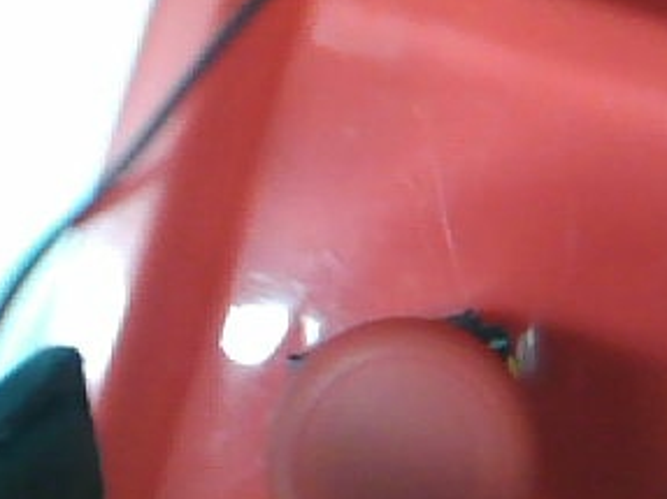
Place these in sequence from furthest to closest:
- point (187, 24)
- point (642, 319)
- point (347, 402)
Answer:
point (642, 319), point (187, 24), point (347, 402)

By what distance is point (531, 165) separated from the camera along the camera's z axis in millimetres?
239

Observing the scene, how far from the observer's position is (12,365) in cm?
24.2

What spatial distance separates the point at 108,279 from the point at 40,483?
109 mm

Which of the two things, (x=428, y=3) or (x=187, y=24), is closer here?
(x=187, y=24)

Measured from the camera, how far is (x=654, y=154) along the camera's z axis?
9.37 inches

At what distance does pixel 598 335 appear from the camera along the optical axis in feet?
0.78

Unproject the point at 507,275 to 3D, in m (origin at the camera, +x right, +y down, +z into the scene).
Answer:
(0.036, 0.006, 0.239)

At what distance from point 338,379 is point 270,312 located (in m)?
0.08

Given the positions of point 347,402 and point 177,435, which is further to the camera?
point 177,435

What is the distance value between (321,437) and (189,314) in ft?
0.25

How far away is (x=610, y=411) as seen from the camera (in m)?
0.24

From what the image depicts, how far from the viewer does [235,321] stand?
241mm

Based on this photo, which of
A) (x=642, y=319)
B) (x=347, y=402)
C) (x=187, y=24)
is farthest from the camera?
(x=642, y=319)

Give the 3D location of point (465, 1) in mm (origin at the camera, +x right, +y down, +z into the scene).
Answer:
(28, -53, 239)

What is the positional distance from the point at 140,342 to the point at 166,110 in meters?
0.04

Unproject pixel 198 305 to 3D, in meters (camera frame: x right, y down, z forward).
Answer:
(-0.026, 0.011, 0.235)

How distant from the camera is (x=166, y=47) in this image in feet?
0.70

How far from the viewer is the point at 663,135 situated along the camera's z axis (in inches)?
9.36

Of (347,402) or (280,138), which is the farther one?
(280,138)

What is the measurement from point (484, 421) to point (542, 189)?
88mm

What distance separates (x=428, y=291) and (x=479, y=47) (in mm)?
53

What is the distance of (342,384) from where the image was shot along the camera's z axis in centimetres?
16.2
